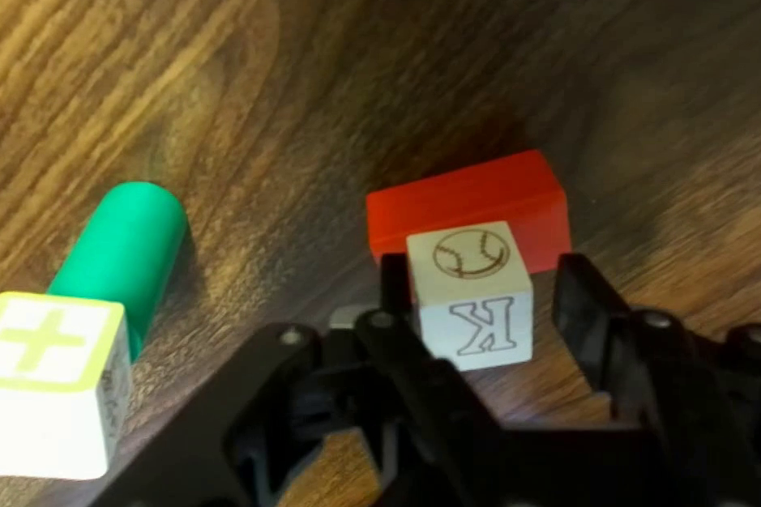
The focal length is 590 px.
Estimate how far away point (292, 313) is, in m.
0.233
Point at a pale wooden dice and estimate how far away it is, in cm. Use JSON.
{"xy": [33, 394], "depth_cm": 12.2}
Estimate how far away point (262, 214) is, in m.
0.205
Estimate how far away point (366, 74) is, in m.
0.178
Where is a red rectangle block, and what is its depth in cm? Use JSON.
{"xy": [471, 197], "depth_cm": 18.3}
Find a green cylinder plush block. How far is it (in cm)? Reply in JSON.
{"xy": [127, 245], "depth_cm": 17.0}
